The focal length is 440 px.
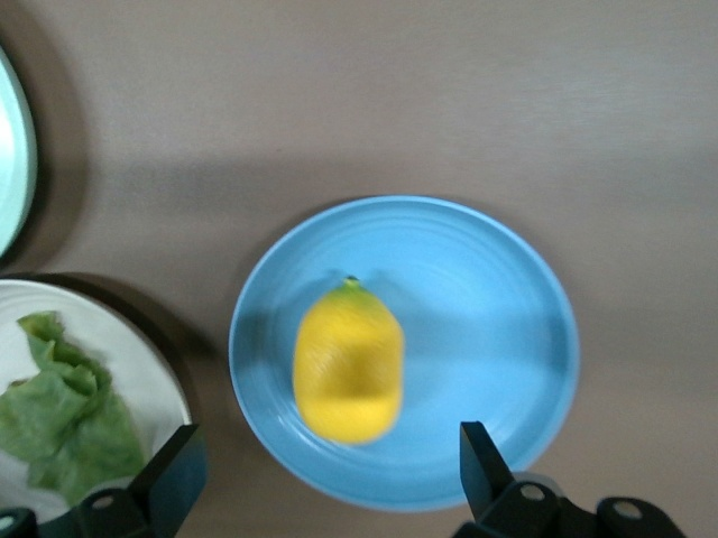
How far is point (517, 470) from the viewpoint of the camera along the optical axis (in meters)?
0.254

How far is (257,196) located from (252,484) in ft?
0.657

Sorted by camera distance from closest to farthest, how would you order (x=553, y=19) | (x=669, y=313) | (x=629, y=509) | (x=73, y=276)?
(x=629, y=509)
(x=553, y=19)
(x=669, y=313)
(x=73, y=276)

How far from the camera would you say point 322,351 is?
8.31 inches

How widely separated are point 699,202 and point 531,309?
10.7 cm

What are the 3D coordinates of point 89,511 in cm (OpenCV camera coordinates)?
(-6.3, 5.6, 9.9)

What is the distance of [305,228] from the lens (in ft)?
0.744

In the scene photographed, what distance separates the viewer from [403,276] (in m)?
0.247

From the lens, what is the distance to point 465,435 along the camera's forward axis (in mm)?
139

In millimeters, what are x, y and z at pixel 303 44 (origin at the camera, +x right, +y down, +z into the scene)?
(-31, -120, 228)

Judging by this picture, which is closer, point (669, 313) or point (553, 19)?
point (553, 19)

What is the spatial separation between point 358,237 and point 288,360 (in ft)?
0.288

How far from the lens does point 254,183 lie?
0.248 meters

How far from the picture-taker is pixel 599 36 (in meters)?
0.216

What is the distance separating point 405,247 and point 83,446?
9.86 inches

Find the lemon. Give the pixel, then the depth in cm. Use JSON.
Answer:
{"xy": [349, 365], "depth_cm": 21.0}

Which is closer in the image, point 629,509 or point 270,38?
point 629,509

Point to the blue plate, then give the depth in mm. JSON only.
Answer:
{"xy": [488, 325], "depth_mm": 250}

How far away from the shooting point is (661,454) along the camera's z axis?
0.893ft
